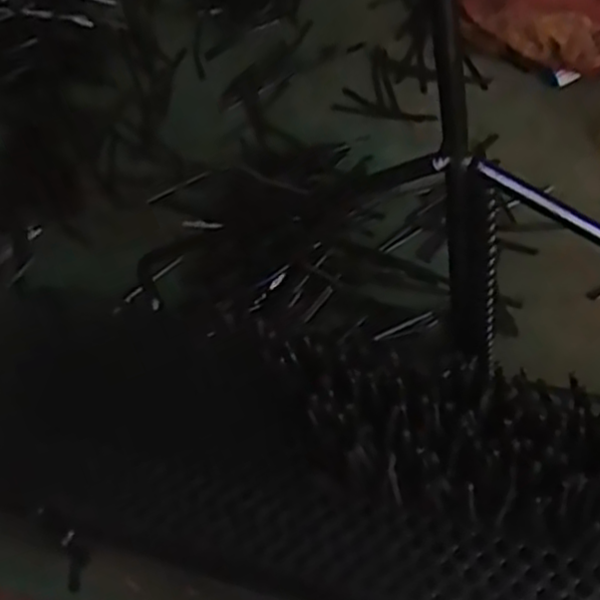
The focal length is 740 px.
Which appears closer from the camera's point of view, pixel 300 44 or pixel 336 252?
pixel 336 252

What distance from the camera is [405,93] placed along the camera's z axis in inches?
25.94

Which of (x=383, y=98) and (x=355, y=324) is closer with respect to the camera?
(x=355, y=324)

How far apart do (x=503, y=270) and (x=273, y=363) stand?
0.221 m

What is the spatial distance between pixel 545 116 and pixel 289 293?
0.902 feet

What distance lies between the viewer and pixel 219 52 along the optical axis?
28.06 inches

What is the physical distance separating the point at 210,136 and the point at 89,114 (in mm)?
141

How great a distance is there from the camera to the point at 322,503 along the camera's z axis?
1.247 feet

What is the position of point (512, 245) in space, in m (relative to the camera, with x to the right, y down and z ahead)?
(0.158, -0.040, 0.542)

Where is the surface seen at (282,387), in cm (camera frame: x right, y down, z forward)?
(-0.9, 4.7, 40.1)

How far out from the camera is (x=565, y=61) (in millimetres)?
624

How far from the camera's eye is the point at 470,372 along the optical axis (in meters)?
0.374

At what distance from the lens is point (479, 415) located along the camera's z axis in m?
0.362

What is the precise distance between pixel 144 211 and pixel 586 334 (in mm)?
369

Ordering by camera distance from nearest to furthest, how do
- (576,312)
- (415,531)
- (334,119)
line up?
1. (415,531)
2. (576,312)
3. (334,119)

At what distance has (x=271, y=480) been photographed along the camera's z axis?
1.262 ft

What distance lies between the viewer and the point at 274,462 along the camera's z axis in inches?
15.14

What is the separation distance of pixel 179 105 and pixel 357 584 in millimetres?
483

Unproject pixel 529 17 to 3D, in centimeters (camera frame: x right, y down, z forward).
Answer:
(19.7, -24.2, 63.2)

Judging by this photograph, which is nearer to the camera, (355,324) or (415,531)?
(415,531)

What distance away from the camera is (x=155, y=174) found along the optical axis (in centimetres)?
63.3

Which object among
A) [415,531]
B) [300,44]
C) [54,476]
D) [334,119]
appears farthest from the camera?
[300,44]

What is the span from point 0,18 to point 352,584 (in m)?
0.629
